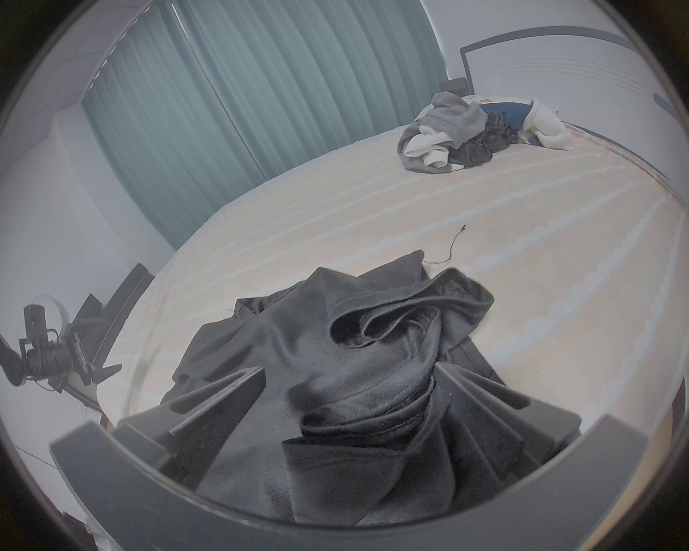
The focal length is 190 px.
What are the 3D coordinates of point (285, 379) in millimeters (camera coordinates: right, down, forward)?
(-42, 74, 119)

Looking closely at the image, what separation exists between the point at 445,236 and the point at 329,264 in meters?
0.141

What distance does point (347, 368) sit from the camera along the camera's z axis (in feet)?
0.362

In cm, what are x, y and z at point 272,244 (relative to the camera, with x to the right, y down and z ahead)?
(-13.7, -6.0, 33.9)

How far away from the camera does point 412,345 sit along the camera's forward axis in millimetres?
109

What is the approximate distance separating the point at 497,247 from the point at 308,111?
1.593 metres

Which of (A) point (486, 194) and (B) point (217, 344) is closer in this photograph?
(B) point (217, 344)

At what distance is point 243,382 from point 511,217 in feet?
0.950

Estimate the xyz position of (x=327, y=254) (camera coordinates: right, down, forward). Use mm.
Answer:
(-23, -29, 248)

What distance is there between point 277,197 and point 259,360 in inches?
24.15

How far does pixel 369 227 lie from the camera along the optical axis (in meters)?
0.256

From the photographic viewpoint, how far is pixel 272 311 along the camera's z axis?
0.486 feet

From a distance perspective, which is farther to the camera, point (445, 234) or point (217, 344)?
point (445, 234)

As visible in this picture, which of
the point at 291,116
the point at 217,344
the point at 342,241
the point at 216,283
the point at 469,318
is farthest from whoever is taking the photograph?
the point at 291,116

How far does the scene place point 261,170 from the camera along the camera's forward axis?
1396 millimetres

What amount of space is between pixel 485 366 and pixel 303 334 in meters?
0.132

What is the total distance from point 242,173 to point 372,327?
1832 millimetres

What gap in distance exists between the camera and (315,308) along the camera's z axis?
15.2 centimetres

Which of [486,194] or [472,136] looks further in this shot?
[472,136]

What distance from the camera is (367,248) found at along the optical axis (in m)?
0.225

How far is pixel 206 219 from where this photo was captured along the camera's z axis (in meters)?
1.670

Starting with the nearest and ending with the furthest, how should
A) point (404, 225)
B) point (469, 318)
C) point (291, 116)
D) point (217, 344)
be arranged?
point (469, 318) → point (217, 344) → point (404, 225) → point (291, 116)

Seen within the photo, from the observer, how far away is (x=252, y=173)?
1407mm
